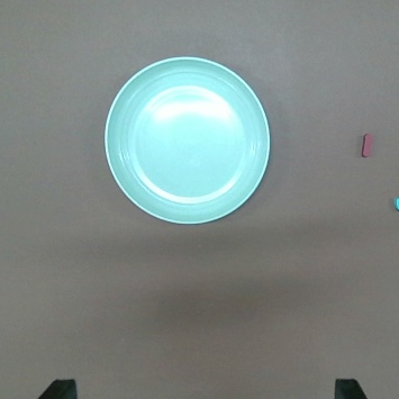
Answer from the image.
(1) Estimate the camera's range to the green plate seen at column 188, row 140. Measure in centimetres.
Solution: The green plate seen at column 188, row 140 sits about 55.0cm away.
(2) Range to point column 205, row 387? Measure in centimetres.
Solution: That's 59.9cm.
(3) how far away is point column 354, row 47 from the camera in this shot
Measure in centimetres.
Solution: About 53.0cm.
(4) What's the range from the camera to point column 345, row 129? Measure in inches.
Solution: The depth is 21.4in.
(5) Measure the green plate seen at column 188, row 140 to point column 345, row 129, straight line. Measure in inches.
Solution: It comes to 7.8in.
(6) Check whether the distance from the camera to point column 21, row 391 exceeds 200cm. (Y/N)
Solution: N
